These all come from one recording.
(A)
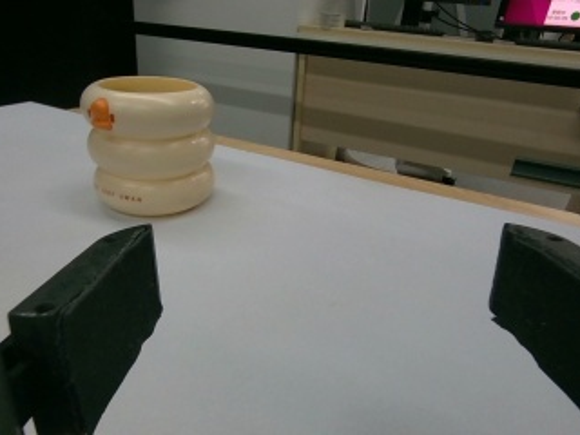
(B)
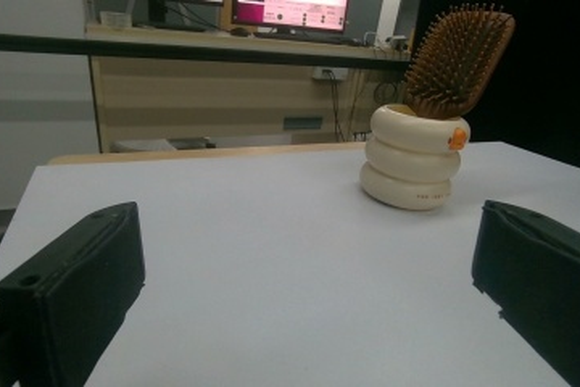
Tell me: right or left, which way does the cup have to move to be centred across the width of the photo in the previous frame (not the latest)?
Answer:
Right
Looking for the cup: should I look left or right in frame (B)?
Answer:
Right
